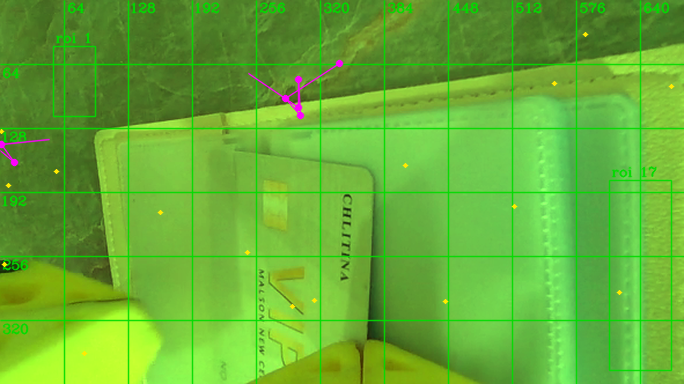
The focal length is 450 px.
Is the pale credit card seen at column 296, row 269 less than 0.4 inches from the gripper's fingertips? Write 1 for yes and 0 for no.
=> 0
